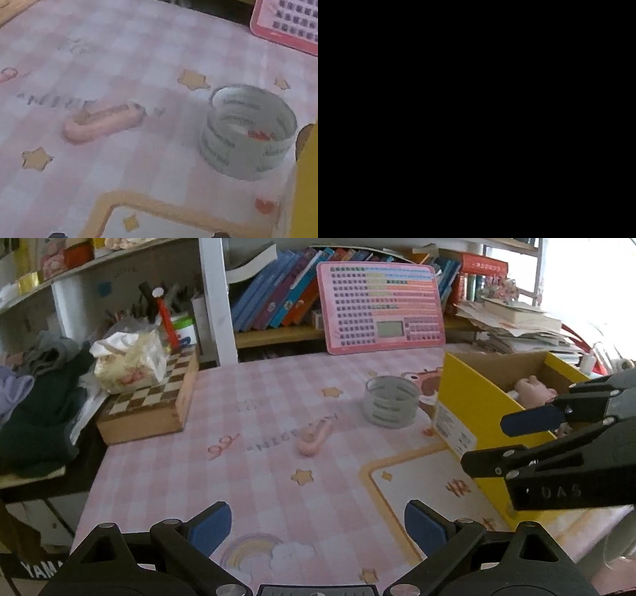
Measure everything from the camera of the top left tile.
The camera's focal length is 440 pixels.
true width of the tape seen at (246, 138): 8.1 cm.
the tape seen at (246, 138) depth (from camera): 33.9 cm.
